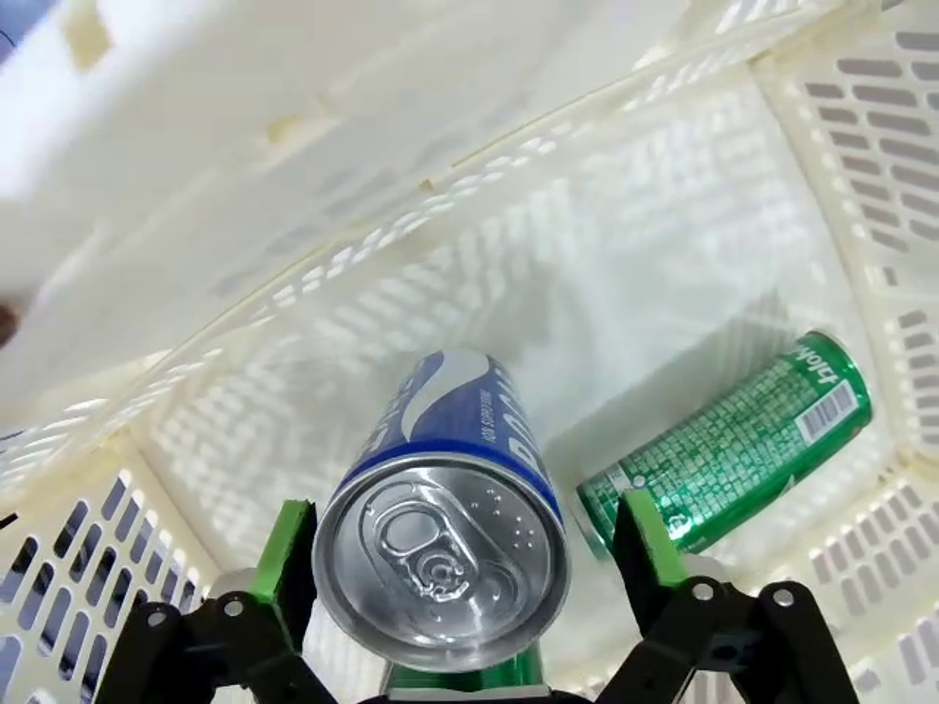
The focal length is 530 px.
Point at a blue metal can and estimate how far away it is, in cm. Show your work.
Location: (440, 541)
Endpoints: (343, 480), (565, 547)
Span in the image = √((565 − 343)² + (547 − 480)²) = 232 px
Physical span ≈ 4.6 cm
Depth = focal length × physical span / span in the image = 530 × 4.6 / 232 = 10.5 cm
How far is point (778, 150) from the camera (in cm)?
20.3
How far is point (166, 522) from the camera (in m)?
0.226
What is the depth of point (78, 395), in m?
0.100
